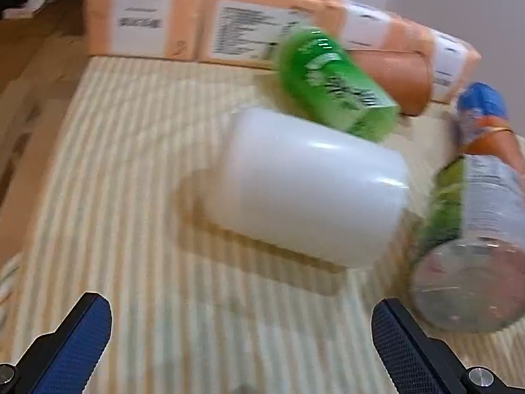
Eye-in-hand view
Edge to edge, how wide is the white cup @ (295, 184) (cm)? About 6.7 centimeters, judging by the image.
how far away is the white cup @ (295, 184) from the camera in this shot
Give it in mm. Depth: 176 millimeters.
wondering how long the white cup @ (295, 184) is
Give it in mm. Around 95 millimeters long.
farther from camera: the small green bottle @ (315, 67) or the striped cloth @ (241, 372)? I think the small green bottle.
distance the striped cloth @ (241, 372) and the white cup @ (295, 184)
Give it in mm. It's about 96 millimeters.
